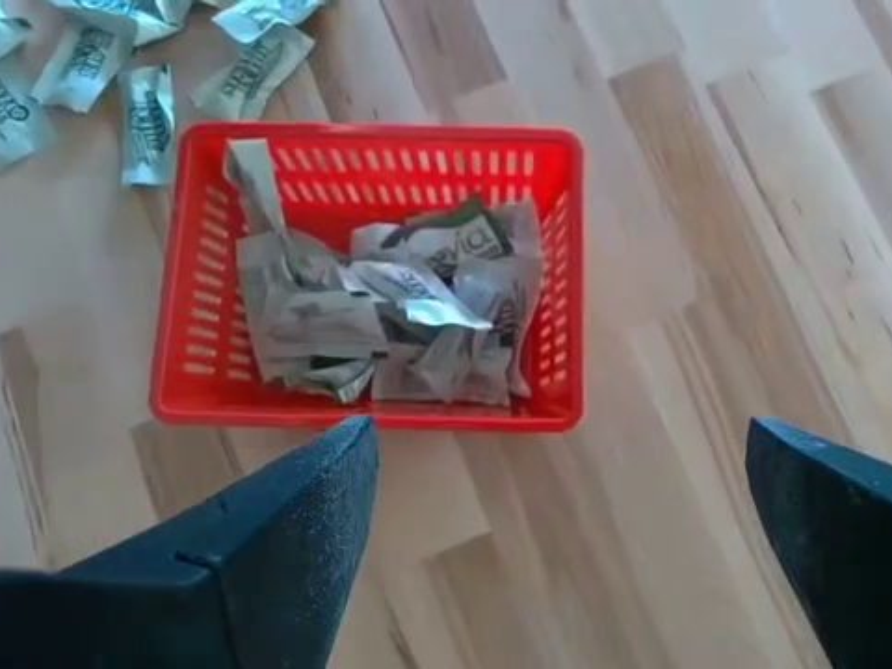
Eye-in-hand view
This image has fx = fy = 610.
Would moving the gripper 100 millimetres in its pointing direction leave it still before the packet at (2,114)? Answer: Yes.
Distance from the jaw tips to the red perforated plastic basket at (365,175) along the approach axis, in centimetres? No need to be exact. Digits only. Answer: 17
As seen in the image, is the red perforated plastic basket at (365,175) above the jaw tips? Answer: Yes.
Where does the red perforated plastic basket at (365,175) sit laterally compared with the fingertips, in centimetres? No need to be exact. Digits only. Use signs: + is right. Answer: -7
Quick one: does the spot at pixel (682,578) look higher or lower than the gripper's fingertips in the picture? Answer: Lower.
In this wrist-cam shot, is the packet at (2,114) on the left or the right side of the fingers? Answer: left
